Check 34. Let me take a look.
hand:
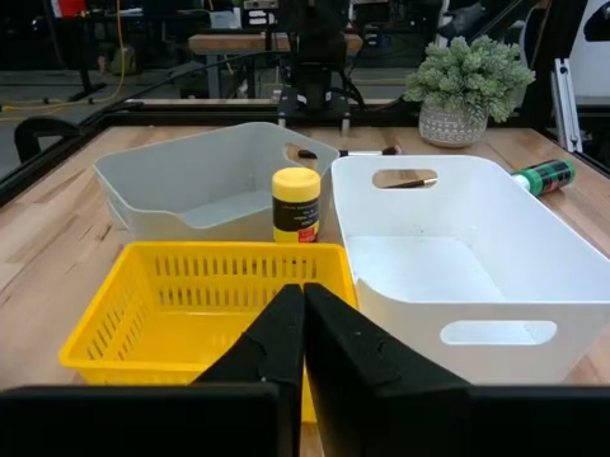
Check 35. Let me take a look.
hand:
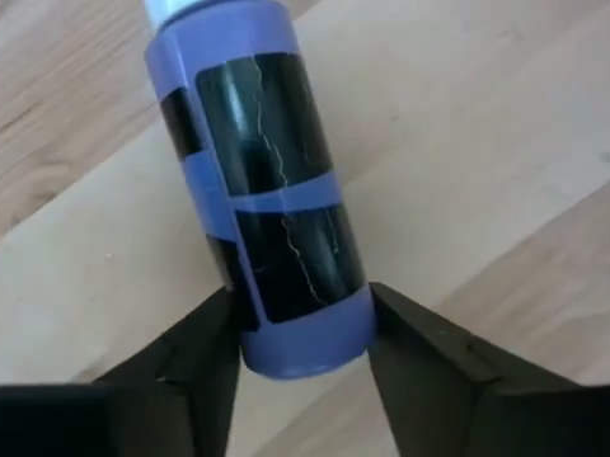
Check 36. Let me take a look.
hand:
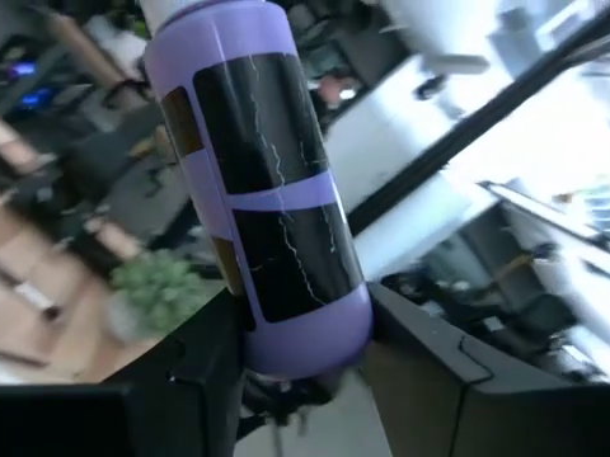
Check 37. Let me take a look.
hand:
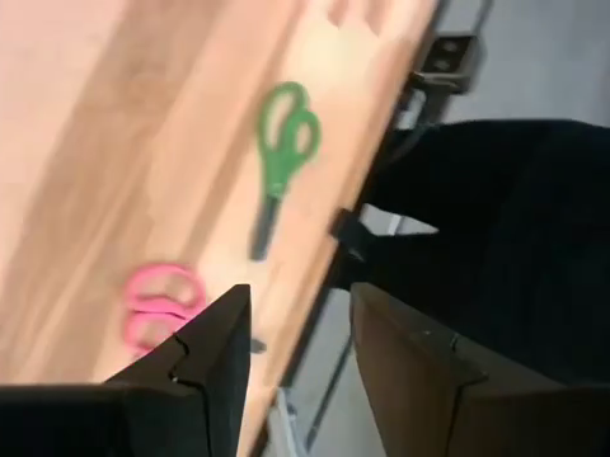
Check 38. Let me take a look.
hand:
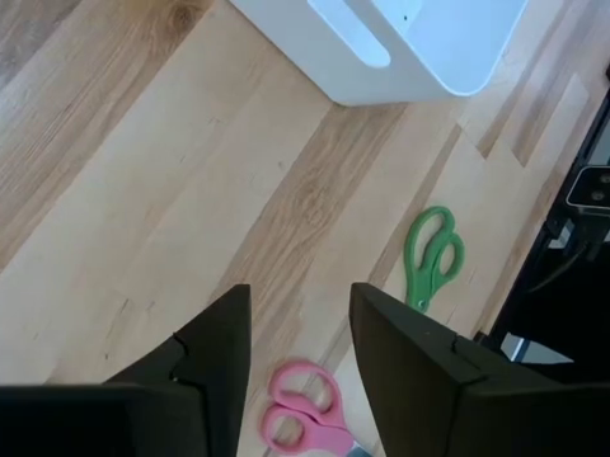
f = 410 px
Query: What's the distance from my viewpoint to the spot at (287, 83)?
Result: 0.237 meters
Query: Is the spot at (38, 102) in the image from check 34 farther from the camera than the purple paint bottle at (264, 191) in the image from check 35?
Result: Yes
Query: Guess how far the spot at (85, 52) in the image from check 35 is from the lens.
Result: 0.103 meters
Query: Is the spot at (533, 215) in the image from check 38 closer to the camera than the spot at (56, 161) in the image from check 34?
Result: Yes
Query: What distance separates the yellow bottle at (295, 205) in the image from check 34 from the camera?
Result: 0.283 meters
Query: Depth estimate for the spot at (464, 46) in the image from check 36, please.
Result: 3.631 meters
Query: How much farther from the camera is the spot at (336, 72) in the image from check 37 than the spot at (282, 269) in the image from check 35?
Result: 0.233 meters
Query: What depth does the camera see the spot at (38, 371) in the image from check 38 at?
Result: 0.179 meters
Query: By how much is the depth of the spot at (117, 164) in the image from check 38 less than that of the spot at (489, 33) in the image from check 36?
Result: 3.126 meters
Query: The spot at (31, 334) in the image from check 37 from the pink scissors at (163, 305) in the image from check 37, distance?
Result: 0.073 meters
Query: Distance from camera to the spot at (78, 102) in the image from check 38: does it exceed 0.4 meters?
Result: No
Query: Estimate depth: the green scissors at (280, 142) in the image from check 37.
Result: 0.286 meters
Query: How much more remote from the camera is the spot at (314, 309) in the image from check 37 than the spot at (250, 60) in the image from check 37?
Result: 0.101 meters
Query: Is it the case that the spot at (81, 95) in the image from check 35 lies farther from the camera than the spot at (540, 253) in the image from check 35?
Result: No
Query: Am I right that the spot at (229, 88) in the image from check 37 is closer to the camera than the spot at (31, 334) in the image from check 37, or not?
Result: No
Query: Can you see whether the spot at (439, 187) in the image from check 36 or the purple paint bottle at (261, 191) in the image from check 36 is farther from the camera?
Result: The spot at (439, 187) in the image from check 36
